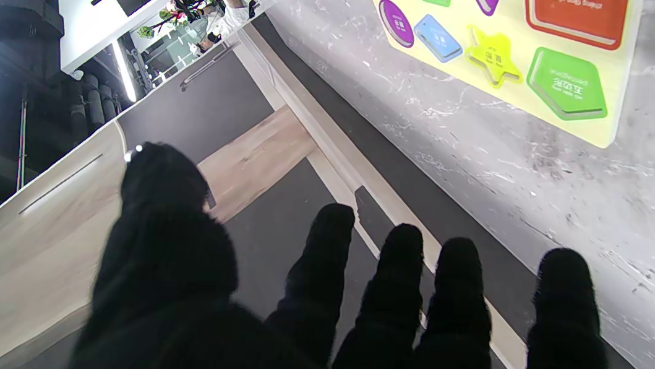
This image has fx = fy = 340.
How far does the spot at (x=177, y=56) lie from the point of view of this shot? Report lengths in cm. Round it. ~380 centimeters
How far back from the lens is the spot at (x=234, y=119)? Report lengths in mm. ~897 millimeters
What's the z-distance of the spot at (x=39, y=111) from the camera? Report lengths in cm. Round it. ~264 centimeters
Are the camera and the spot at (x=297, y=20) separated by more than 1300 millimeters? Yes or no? no
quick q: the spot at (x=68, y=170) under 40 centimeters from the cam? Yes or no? no
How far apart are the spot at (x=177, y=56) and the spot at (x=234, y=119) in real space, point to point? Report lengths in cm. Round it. ~348 centimeters
